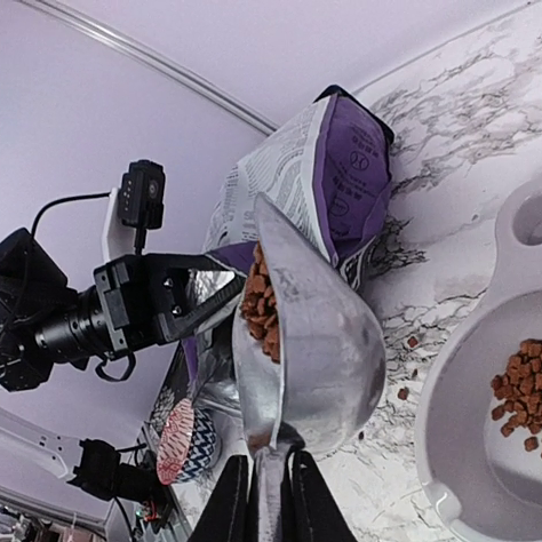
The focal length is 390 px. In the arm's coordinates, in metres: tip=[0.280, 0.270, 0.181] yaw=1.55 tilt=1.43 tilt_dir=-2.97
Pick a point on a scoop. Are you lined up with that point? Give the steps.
Scoop: pixel (321, 343)
Spot straight below the gripper: (511, 504)
Offset right in the picture ≈ 0.032 m, ignoring height (the point only appears left of the landing spot because of the viewpoint)
Offset up in the picture ≈ 0.019 m
Picture right, in the arm's axes = (cos(yaw), sin(yaw)) = (cos(1.55), sin(1.55)) = (0.021, 1.000)
Picture up, in the arm's axes = (-sin(yaw), cos(yaw)) = (-1.000, 0.021)
Move = offset right * picture right + offset up * picture up = 0.032 * (0.021, 1.000) + 0.019 * (-1.000, 0.021) = (-0.018, 0.032) m
New position = tip + move = (0.280, 0.270) + (-0.018, 0.032) = (0.262, 0.302) m
Length of the move = sqrt((-0.018)^2 + 0.032^2) = 0.037 m
Lined up (within 0.02 m)? 0.037 >= 0.02, so no
